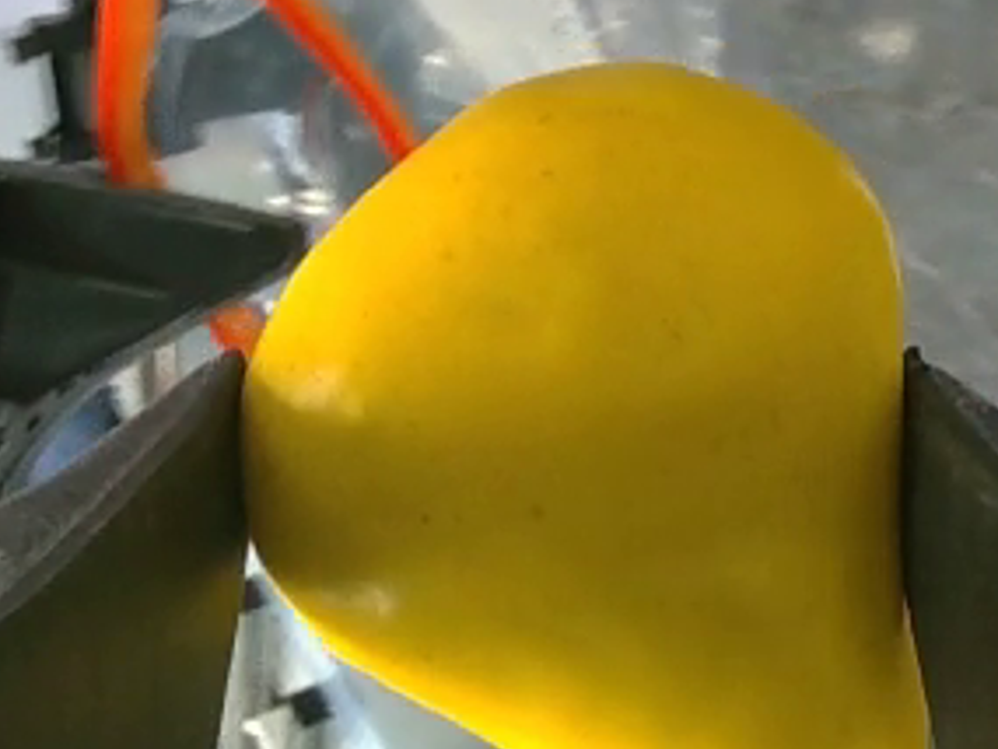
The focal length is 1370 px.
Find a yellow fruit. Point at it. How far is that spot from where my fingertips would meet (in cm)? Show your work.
Where the fingertips would meet: at (577, 411), depth ≈ 14.9 cm
Yellow fruit: at (576, 383), depth ≈ 12.7 cm
Forward = object depth - fingertip depth = 12.7 - 14.9 = -2.2 cm
Right of the fingertips ≈ 0.0 cm
Down from the fingertips ≈ -0.6 cm
Straight-line distance = sqrt(forward^2 + right^2 + down^2) = sqrt((-2.2)^2 + 0.0^2 + (-0.6)^2) = 2.3 cm
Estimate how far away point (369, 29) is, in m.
0.303
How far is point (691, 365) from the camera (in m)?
0.127
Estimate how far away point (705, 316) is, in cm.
12.9
